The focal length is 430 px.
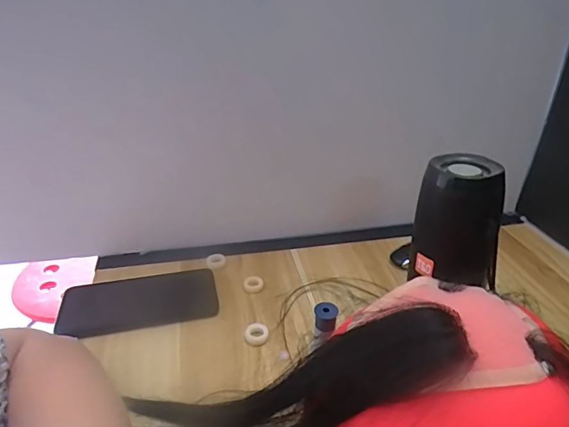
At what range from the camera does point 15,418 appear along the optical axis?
283mm

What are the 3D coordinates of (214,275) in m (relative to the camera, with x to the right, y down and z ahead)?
(-0.085, 0.075, 0.524)

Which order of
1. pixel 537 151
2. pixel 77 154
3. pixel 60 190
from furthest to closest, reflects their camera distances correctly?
pixel 537 151
pixel 60 190
pixel 77 154

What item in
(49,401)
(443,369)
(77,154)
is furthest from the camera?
(77,154)

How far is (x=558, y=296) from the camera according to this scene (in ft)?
1.59

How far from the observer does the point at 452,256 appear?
373 mm

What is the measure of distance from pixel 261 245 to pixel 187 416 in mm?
267

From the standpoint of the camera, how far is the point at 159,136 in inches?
14.49

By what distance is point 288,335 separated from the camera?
44.0 cm

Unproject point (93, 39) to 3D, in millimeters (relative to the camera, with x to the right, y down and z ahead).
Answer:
(-92, -84, 207)

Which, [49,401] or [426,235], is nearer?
[49,401]

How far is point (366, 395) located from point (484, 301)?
0.11 m

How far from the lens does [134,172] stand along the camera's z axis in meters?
0.43

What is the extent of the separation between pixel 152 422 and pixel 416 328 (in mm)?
228

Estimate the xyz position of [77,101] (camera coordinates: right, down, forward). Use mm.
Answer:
(-150, -81, 312)

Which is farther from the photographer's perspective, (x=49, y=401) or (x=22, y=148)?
(x=22, y=148)

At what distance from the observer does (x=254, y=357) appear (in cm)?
41.3

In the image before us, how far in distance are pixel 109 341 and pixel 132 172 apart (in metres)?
0.17

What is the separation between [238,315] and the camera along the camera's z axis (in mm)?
461

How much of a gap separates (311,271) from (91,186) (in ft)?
0.87

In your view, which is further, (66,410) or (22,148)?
(22,148)

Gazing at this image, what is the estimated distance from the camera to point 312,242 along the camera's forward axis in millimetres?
583

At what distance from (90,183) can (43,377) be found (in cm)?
20.8
